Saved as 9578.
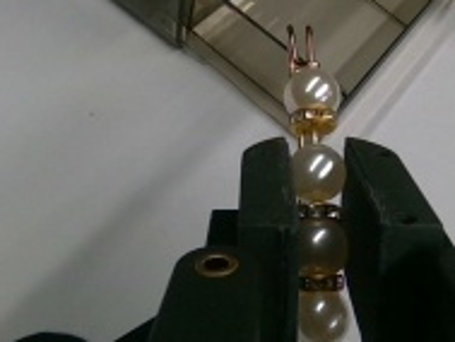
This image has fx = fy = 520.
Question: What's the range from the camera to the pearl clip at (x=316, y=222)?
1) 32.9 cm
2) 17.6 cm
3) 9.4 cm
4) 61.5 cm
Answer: 3

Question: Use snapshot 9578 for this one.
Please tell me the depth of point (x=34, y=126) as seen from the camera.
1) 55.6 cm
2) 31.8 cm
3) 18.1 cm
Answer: 3

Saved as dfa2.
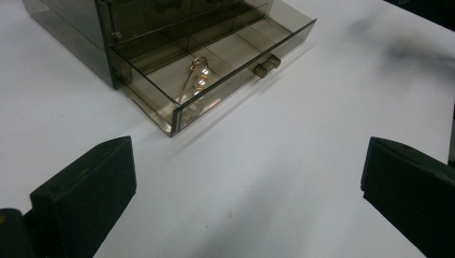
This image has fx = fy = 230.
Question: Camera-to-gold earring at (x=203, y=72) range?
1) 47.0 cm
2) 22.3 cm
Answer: 2

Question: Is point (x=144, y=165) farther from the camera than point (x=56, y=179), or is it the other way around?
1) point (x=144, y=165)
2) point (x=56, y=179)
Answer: 1

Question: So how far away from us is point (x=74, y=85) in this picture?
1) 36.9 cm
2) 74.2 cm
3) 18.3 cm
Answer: 3

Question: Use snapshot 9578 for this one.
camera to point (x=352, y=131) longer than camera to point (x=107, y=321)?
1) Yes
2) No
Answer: 1

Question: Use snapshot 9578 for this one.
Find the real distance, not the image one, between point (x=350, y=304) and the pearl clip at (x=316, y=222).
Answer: 1.8 cm

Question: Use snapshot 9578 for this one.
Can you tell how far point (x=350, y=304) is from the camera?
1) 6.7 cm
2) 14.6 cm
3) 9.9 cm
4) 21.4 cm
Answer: 3

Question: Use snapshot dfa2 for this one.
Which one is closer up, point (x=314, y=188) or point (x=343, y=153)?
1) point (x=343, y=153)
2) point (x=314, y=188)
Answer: 2

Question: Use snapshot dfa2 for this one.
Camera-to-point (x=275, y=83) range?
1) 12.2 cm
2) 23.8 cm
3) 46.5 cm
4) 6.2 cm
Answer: 2

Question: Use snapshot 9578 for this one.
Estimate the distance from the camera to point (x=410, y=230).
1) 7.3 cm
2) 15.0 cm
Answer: 1

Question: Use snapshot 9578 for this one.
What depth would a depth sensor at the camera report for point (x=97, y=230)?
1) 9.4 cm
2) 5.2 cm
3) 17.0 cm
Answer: 3

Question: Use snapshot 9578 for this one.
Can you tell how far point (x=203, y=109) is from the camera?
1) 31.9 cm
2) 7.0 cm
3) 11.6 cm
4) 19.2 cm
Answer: 4

